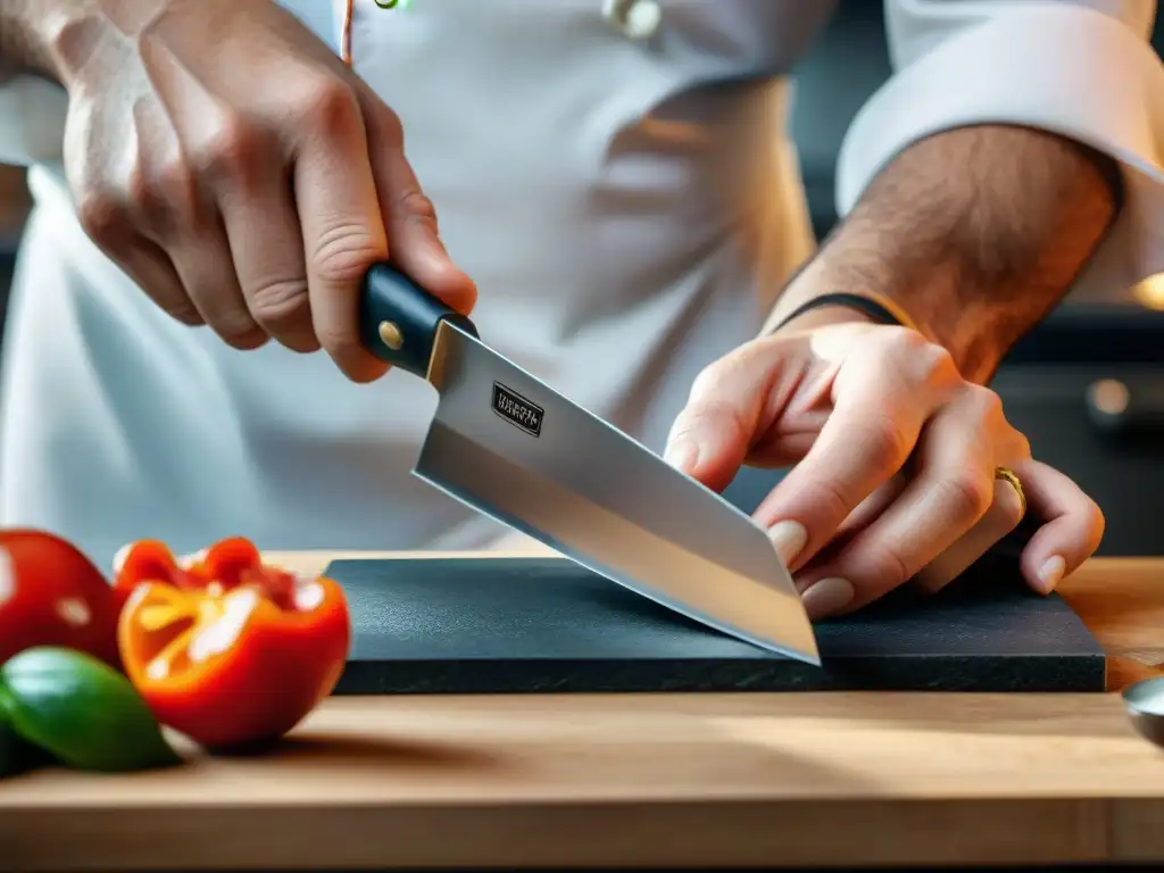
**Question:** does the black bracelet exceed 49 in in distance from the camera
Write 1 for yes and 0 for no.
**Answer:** 0

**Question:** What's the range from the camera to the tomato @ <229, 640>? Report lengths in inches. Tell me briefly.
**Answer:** It's about 26.0 in away.

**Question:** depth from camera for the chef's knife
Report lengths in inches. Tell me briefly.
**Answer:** About 30.4 in from the camera.

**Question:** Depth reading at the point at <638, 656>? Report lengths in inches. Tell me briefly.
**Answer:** Maybe 29.0 in.

